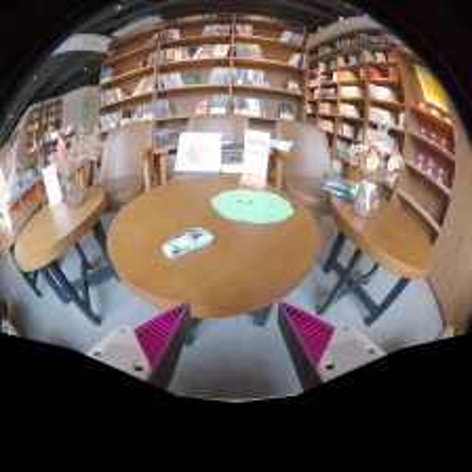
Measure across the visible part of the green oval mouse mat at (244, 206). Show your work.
Physical size ~ 24.8 cm
Endpoints: (213, 206), (291, 206)
Size in the image = 291 - 213 = 78 px
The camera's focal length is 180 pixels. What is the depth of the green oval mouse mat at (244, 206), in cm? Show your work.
Depth = focal length * physical size / size in the image = 180 * 24.8 / 78 = 57.2 cm
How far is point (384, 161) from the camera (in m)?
0.481
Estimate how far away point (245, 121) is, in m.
1.135
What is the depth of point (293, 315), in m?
0.127
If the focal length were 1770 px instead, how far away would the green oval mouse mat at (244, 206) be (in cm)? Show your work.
Depth = focal length * physical size / size in the image = 1770 * 24.8 / 78 = 562.8 cm
